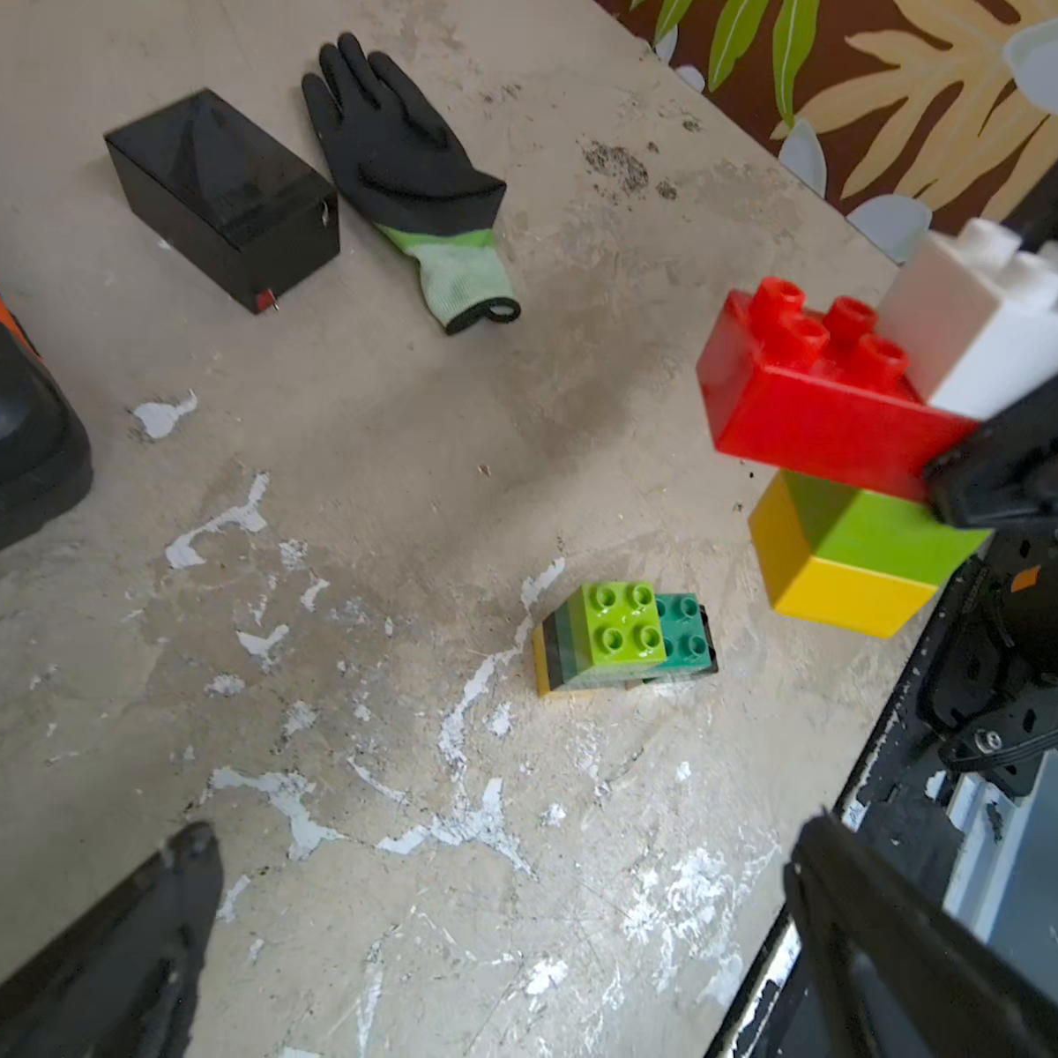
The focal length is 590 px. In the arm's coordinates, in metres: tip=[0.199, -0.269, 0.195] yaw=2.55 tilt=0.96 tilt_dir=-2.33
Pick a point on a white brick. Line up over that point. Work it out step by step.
White brick: at (991, 328)
Where the gripper would land: (416, 849)
Offset right in the picture ≈ 0.067 m
Offset up in the picture ≈ 0.072 m
Picture right, in the arm's axes = (cos(yaw), sin(yaw)) = (cos(2.55), sin(2.55)) = (-0.830, 0.558)
Picture up, in the arm's axes = (-sin(yaw), cos(yaw)) = (-0.558, -0.830)
Move = offset right × picture right + offset up × picture up = 0.067 × (-0.830, 0.558) + 0.072 × (-0.558, -0.830) = (-0.096, -0.022) m
Goal = tip + move = (0.199, -0.269) + (-0.096, -0.022) = (0.103, -0.291) m
Distance to move = √((-0.096)² + (-0.022)²) = 0.098 m
Lined up already (within 0.02 m)? 0.098 ≥ 0.02, so no
